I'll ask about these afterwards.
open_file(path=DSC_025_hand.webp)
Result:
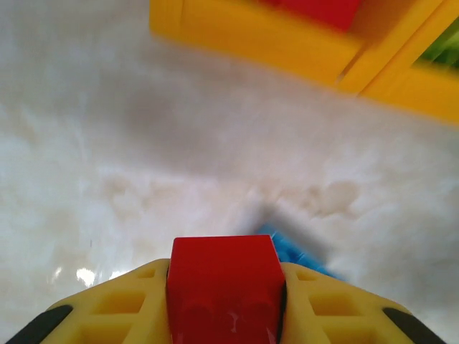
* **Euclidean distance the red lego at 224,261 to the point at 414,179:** 196 mm
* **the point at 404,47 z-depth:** 135 mm
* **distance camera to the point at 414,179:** 211 mm
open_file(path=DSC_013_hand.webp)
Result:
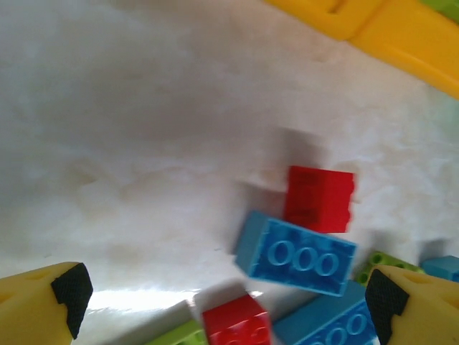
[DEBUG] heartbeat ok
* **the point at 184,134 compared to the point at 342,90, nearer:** The point at 184,134
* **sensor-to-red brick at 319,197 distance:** 142 mm
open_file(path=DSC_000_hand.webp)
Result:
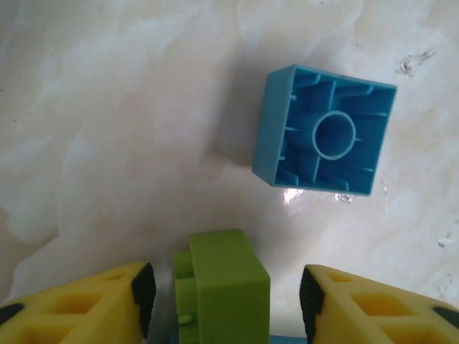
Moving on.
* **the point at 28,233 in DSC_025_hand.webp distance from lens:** 168 mm
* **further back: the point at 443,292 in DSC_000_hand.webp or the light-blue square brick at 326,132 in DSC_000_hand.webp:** The point at 443,292 in DSC_000_hand.webp
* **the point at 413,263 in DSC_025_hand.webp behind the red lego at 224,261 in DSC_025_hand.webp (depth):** 141 mm
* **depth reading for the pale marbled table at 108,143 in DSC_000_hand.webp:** 88 mm
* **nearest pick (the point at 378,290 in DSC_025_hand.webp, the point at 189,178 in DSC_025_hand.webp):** The point at 189,178 in DSC_025_hand.webp
